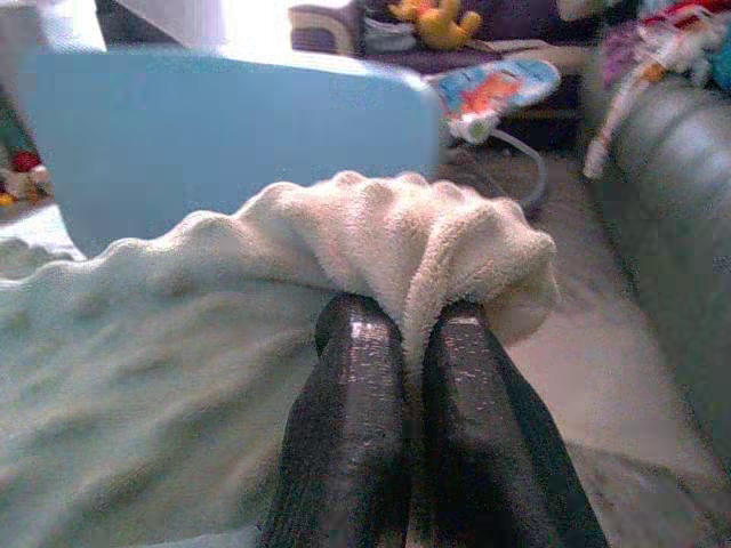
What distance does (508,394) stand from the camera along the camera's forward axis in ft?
0.213

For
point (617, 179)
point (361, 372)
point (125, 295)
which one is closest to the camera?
point (361, 372)

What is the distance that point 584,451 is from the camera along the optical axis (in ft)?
2.471

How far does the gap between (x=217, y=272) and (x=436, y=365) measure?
63 mm

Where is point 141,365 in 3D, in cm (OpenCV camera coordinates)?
(-5.0, 2.1, 10.4)

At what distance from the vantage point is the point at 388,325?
75mm

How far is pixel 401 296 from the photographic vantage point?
0.257ft

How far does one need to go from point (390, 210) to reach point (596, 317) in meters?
0.985

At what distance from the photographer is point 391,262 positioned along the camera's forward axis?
8.2 cm

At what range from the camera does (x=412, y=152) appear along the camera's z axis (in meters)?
0.272

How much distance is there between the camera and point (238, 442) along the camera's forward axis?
0.302ft

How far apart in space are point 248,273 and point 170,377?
28mm

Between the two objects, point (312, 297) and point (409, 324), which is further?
point (312, 297)

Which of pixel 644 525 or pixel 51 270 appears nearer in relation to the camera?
pixel 51 270

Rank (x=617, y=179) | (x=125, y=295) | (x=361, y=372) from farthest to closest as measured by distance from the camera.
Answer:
(x=617, y=179) → (x=125, y=295) → (x=361, y=372)

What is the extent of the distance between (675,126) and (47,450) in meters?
0.951

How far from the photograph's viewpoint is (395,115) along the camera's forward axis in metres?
0.270

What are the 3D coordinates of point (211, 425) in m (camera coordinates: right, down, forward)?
(-0.031, 0.031, 0.093)

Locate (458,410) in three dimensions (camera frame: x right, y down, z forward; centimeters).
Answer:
(1.2, 1.8, 6.1)

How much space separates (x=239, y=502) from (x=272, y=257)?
50 mm

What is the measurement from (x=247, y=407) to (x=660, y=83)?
3.445 feet

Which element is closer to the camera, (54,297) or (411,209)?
(411,209)

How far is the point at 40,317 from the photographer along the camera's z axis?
0.375ft
